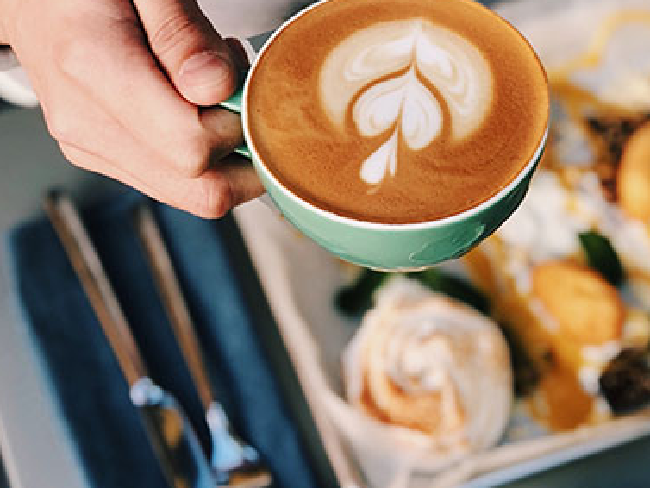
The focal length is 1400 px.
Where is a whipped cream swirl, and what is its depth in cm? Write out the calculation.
Location: (431, 369)
Edges: (368, 312), (502, 433)
Span in pixels = sqrt((502 - 368)**2 + (433 - 312)**2) = 181 px
Physical span ~ 8.6 cm
Distance from the camera = focal length * physical span / span in pixels = 1400 * 8.6 / 181 = 66.5 cm
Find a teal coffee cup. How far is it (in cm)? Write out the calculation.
Location: (371, 230)
Edges: (243, 154), (540, 154)
Span in pixels = 540 - 243 = 297 px
Physical span ~ 10.5 cm
Distance from the camera = focal length * physical span / span in pixels = 1400 * 10.5 / 297 = 49.5 cm
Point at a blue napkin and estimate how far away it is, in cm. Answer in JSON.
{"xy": [118, 421], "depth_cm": 67.3}
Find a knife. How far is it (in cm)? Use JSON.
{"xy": [147, 394], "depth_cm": 66.9}
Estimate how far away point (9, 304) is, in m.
0.711
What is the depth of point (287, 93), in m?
0.509
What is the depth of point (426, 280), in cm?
69.8
